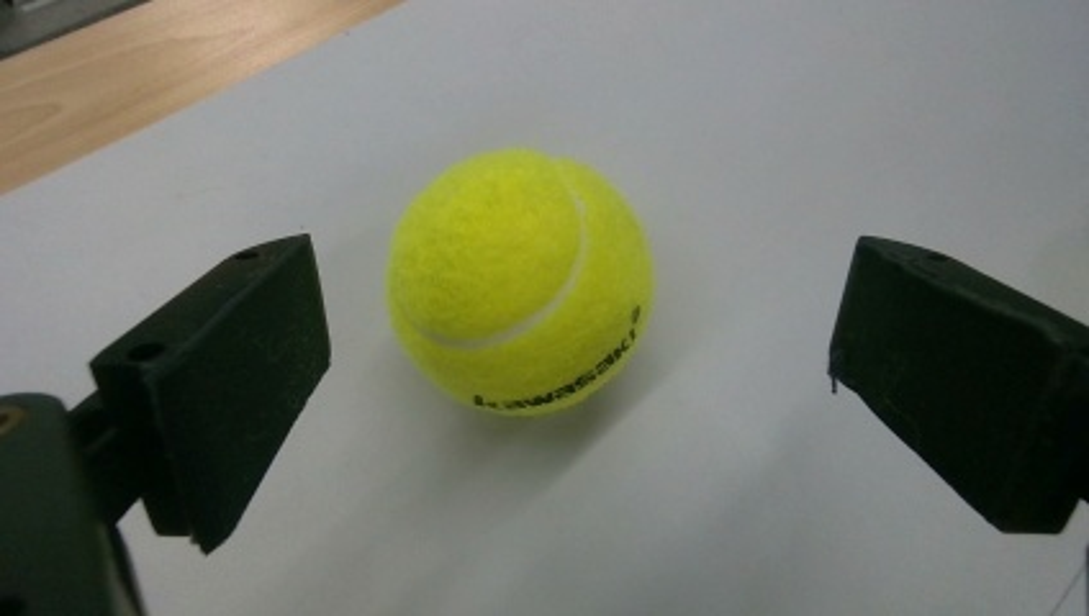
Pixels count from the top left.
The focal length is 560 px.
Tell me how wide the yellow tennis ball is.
0.060 meters

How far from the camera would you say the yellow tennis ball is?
0.112 meters

